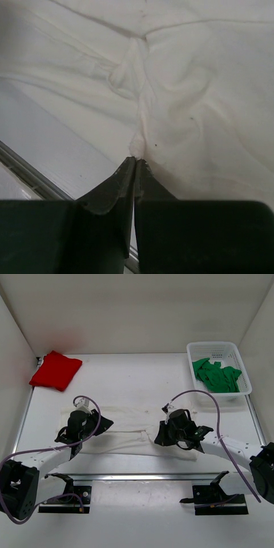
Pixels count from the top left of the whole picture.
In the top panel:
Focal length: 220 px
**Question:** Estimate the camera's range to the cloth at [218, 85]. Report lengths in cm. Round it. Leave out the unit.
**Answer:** 15

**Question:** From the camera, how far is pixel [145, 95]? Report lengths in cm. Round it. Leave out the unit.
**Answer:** 18

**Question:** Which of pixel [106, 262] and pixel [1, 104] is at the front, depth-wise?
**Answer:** pixel [106, 262]

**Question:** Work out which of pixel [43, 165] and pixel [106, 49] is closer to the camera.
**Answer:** pixel [106, 49]

